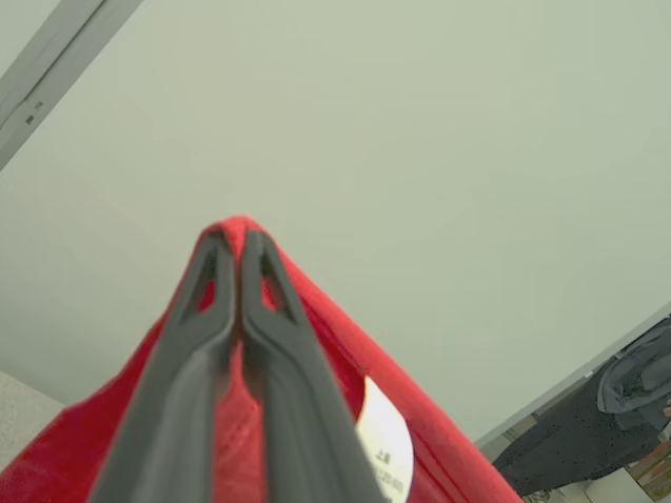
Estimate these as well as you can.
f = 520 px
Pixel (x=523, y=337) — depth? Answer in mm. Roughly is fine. 887 mm.
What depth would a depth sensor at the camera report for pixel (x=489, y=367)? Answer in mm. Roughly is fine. 911 mm.
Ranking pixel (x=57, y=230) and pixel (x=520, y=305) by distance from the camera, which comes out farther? Pixel (x=520, y=305).
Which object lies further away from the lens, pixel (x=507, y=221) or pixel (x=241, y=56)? Pixel (x=507, y=221).
